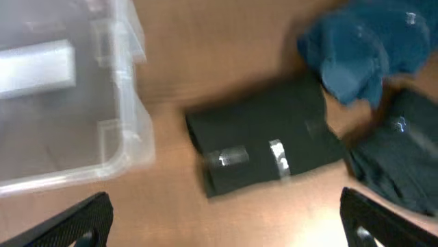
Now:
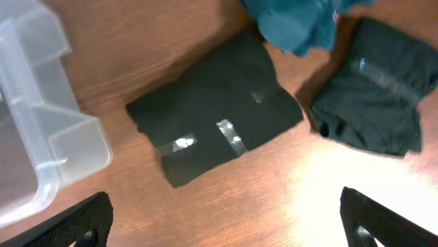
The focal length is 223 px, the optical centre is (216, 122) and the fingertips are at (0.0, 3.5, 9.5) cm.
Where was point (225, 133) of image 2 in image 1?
[275, 152]
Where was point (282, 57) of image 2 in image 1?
[330, 102]
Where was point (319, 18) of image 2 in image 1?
[370, 74]
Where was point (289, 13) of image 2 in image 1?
[346, 64]
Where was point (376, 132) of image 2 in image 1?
[412, 184]
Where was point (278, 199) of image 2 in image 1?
[304, 233]
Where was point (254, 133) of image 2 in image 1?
[301, 159]
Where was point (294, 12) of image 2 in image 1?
[351, 64]
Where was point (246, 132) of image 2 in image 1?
[293, 156]
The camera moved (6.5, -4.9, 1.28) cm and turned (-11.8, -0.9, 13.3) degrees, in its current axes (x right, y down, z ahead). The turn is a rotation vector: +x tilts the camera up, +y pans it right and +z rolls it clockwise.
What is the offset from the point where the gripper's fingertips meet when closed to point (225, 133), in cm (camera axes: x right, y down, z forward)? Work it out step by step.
Match in image 1: (275, 152)
Lens distortion: small
Corrected for the turn = (275, 152) rotated by (11.8, 0.9, -13.3) degrees = (279, 91)
Shift in x = 279 - 225 = 54 px
Pixels from centre = 279 - 216 = 63 px
Depth = (focal length · move right - pixels from centre · move ahead) / shift = (223 · 6.5 - 63 · 1.28) / 54 = (1449.5 - 80.64) / 54 = 1368.86 / 54 = 25.3 cm
Right of the camera = (x - centre x) · depth / focal length = (225 - 216) · 25.3 / 223 = 1.0 cm
Down from the camera = (y - centre y) · depth / focal length = (133 - 122) · 25.3 / 223 = 1.2 cm
From the fingertips = (right, down, depth) - fingertips = (1.0, 1.2, 25.3) - (0.0, 3.5, 9.5) = (1.0, -2.3, 15.8) cm
Would the fingertips close on that exact spot? no
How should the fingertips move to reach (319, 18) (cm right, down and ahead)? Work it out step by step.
Match in image 1: (370, 74)
Lens distortion: small
Corrected for the turn = (370, 74) rotated by (11.8, 0.9, -13.3) degrees = (367, -17)
Shift in x = 367 - 319 = 48 px
Pixels from centre = 367 - 216 = 151 px
Depth = (focal length · move right - pixels from centre · move ahead) / shift = (223 · 6.5 - 151 · 1.28) / 48 = (1449.5 - 193.28) / 48 = 1256.22 / 48 = 26.2 cm
Right of the camera ≈ 12.2 cm
Down from the camera ≈ -12.4 cm
From the fingertips = (right, down, depth) - fingertips = (12.2, -12.4, 26.2) - (0.0, 3.5, 9.5) = (12.2, -15.9, 16.7) cm
Would the fingertips close on that exact spot? no
